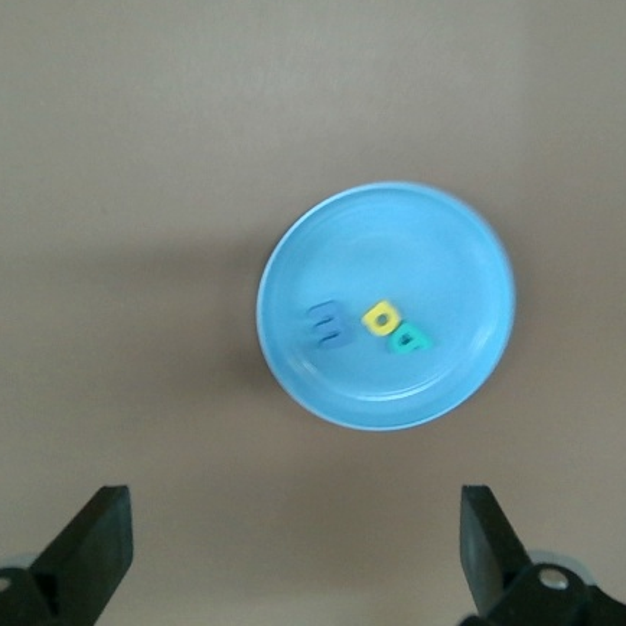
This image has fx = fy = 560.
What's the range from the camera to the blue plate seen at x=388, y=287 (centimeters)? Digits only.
44.3
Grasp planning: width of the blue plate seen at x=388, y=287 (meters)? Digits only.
0.198
